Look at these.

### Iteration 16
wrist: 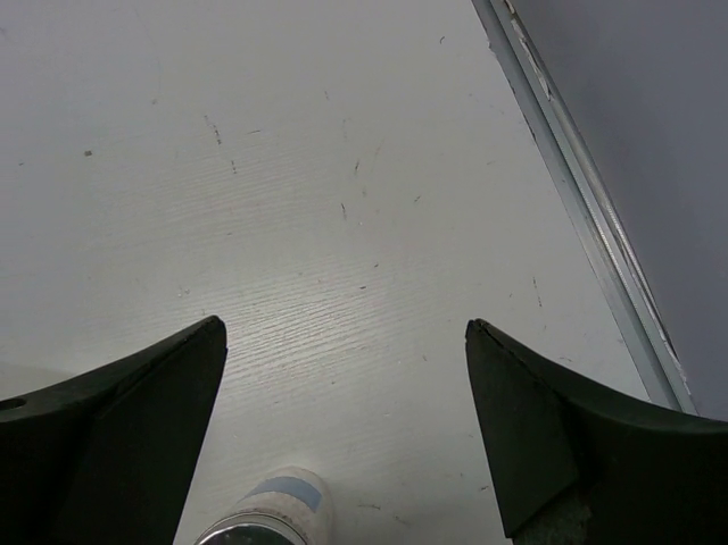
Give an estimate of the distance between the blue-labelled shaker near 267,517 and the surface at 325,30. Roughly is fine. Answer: about 17 in
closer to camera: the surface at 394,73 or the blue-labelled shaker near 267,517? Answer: the blue-labelled shaker near 267,517
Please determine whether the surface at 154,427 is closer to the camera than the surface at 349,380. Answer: yes
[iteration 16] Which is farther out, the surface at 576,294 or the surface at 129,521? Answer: the surface at 576,294
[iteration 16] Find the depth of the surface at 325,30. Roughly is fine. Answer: about 17 in

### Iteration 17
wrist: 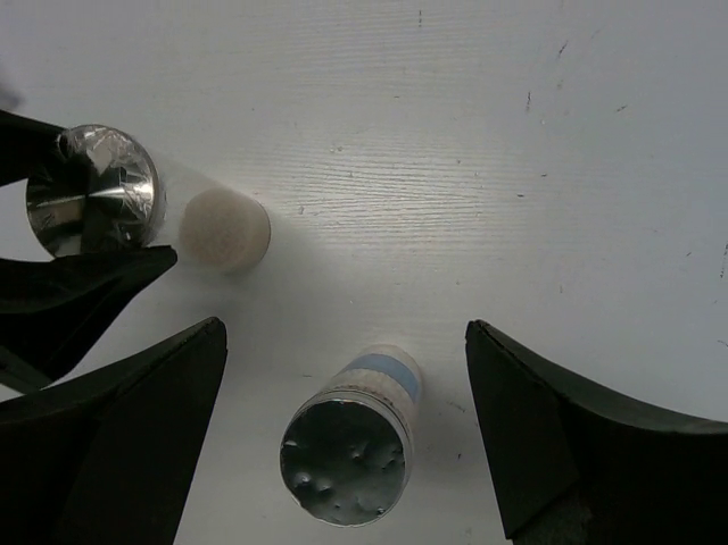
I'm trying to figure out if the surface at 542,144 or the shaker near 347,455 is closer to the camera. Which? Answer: the shaker near 347,455
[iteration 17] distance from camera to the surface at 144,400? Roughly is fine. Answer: about 4 in
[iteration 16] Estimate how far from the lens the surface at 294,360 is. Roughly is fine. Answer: about 13 in
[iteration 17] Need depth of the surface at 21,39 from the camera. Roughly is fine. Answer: about 15 in
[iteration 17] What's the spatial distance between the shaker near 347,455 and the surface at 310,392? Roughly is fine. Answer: about 6 in
